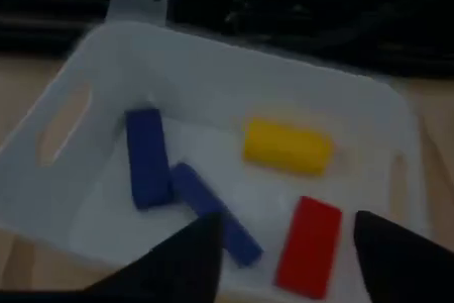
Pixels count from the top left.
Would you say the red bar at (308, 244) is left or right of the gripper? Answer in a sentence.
Relative to the gripper, the red bar at (308, 244) is on the right.
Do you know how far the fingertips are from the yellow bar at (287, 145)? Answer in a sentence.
The Euclidean distance from the gripper fingertips to the yellow bar at (287, 145) is 12.5 cm.
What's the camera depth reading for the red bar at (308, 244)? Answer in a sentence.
The distance from the camera to the red bar at (308, 244) is 21.0 cm.
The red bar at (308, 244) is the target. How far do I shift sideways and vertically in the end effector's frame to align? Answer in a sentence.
In the gripper frame, pointing the fingers straight at the red bar at (308, 244) calls for a shift of 1.8 cm to the right and 6.1 cm down.
